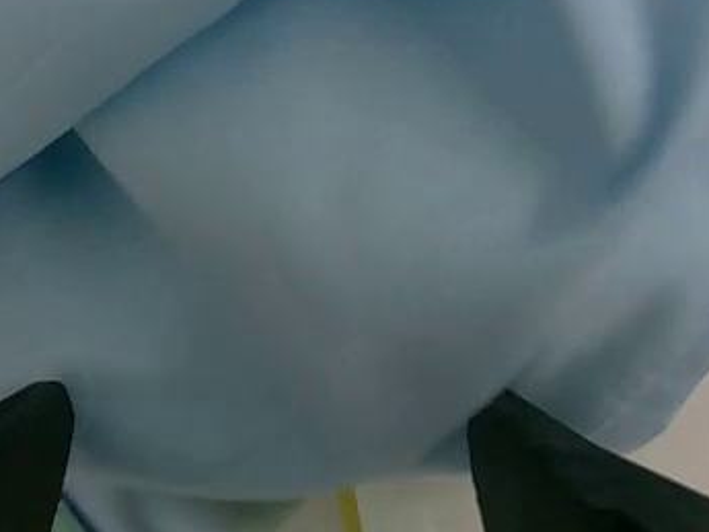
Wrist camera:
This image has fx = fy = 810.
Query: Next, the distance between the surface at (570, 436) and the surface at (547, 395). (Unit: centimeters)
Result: ~3.5 centimetres
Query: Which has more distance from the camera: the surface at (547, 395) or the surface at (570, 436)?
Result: the surface at (547, 395)
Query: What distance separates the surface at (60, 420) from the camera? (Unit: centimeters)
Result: ~14.2 centimetres
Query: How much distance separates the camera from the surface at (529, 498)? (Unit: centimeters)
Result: ~11.2 centimetres
